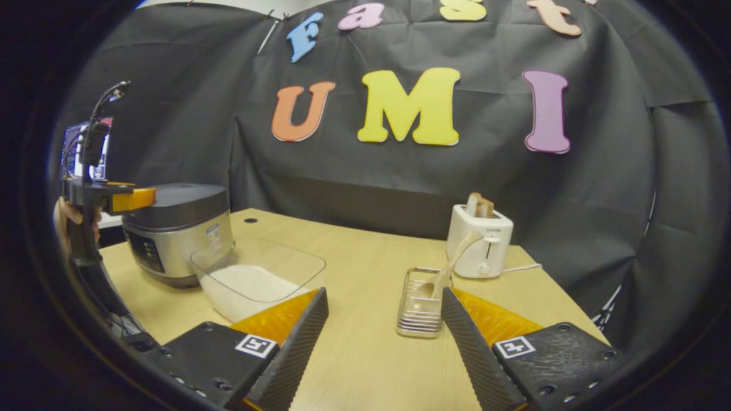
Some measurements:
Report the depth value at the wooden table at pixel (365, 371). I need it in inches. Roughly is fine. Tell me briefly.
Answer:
The z-distance from the camera to the wooden table at pixel (365, 371) is 9in.
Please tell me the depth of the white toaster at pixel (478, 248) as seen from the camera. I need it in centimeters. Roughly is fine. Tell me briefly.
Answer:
From the lens, the white toaster at pixel (478, 248) is about 47cm away.
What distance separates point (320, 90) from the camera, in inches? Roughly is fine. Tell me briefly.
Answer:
In this image, the depth of point (320, 90) is roughly 35in.
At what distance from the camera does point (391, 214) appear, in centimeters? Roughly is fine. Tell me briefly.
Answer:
Point (391, 214) is at a depth of 81cm.
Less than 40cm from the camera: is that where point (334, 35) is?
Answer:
No.
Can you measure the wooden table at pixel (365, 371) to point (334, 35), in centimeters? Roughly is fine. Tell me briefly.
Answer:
The real-world distance between the wooden table at pixel (365, 371) and point (334, 35) is approximately 132cm.
